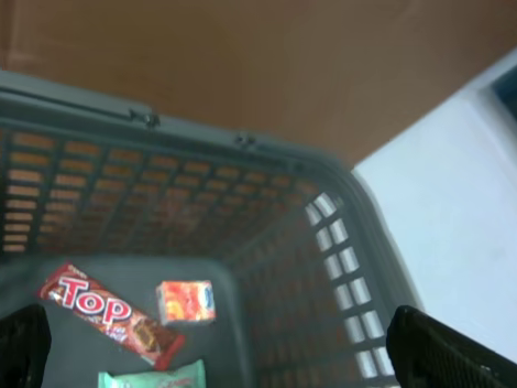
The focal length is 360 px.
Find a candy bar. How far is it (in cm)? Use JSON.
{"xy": [77, 292], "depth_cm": 41.5}
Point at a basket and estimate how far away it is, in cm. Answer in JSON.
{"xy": [31, 172], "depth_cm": 29.3}
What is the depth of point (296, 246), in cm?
44.2
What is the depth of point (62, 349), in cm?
39.4
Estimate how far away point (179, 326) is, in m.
0.47
